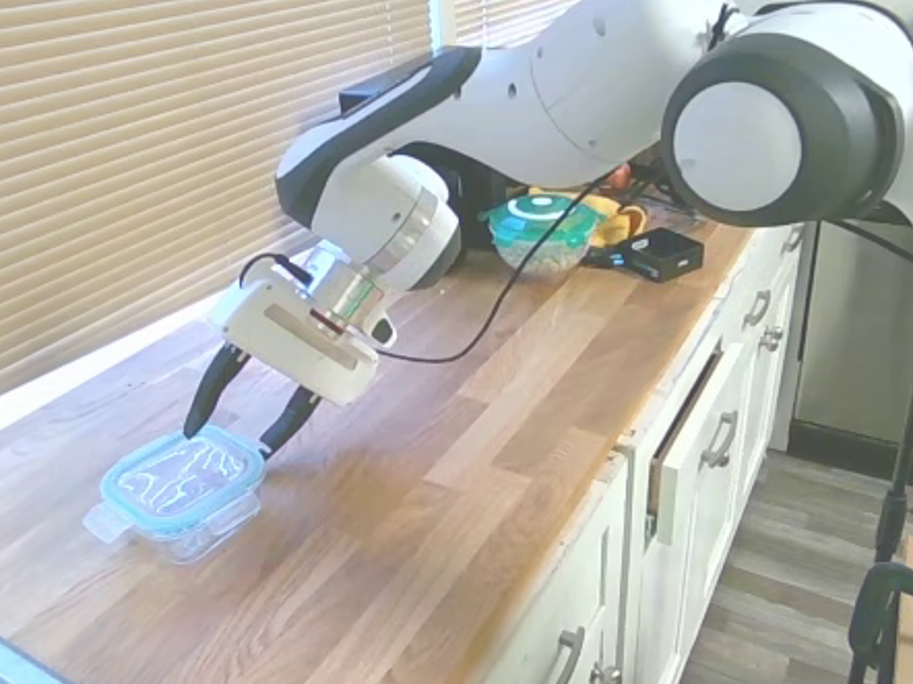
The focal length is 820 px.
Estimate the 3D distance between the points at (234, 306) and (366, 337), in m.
0.156
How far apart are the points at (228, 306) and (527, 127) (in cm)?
34.9
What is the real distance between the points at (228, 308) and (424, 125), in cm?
27.5
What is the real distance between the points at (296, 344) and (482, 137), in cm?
32.8
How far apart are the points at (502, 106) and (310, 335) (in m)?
0.356
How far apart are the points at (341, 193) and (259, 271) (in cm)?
13.6
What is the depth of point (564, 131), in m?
0.555
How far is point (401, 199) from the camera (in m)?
0.723
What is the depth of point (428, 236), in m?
0.731
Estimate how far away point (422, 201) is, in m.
0.736
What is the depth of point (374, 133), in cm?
63.9
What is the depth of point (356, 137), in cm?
65.1
